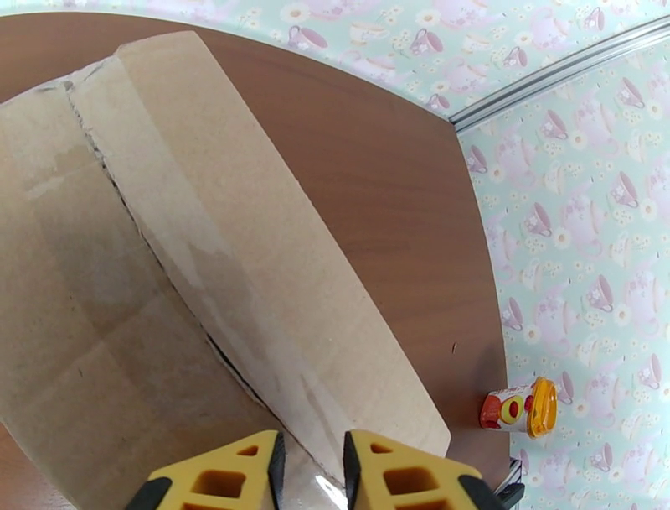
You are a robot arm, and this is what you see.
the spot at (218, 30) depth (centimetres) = 35.9
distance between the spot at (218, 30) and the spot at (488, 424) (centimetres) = 66.8
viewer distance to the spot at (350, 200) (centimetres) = 39.0
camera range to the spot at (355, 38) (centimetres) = 42.9
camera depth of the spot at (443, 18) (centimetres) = 38.8
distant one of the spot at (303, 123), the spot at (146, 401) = spot at (303, 123)
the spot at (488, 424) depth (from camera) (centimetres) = 44.7
